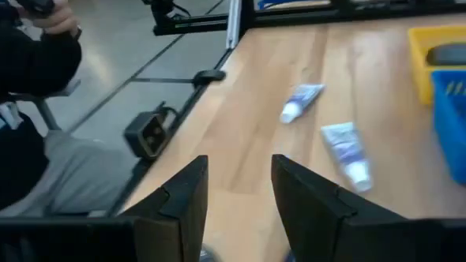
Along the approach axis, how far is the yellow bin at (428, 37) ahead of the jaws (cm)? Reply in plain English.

Ignoring sideways offset, the yellow bin at (428, 37) is ahead of the fingertips along the gripper's axis by 25.0 cm.

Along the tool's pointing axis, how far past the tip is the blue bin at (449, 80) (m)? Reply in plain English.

The approach-axis offset between the TCP and the blue bin at (449, 80) is 0.160 m.

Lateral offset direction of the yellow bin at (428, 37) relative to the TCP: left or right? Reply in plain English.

Relative to the gripper, the yellow bin at (428, 37) is on the right.

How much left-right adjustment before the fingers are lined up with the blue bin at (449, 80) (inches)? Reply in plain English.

The lateral move that lines the hand up with the blue bin at (449, 80) is 8.9 in to the right.

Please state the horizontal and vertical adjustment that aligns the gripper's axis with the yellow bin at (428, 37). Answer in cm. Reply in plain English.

To center the yellow bin at (428, 37) on the tool axis, the gripper moves 26.7 cm to the right and 4.2 cm up.

